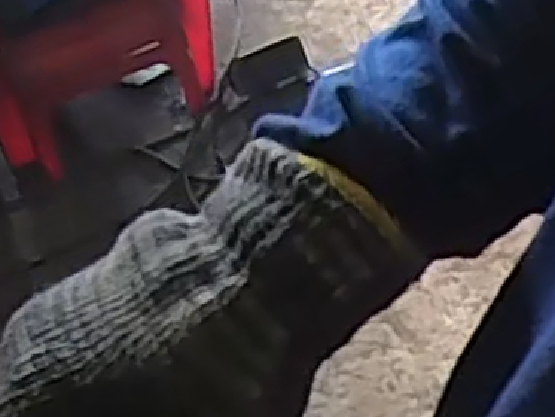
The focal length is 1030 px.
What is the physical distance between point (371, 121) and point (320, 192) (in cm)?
3.1

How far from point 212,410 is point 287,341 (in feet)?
0.102

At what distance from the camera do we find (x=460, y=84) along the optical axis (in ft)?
1.107

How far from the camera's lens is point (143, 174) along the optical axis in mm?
1674

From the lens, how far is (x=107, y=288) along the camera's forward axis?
320mm

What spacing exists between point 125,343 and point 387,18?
1.612 metres

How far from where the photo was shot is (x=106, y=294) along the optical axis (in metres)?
0.317

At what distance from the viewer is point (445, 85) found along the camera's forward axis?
34.0cm

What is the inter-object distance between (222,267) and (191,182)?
1319 millimetres

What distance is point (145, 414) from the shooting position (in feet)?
0.961

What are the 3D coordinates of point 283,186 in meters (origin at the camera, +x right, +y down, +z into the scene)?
(0.002, -0.007, 0.326)

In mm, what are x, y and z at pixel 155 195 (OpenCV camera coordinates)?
(-201, -22, 1692)

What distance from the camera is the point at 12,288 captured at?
1.538 meters

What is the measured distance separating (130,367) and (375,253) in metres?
0.083

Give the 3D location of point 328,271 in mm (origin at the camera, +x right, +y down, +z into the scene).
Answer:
(15, 19, 319)

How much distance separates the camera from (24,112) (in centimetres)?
157.4

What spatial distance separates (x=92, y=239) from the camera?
1599 millimetres
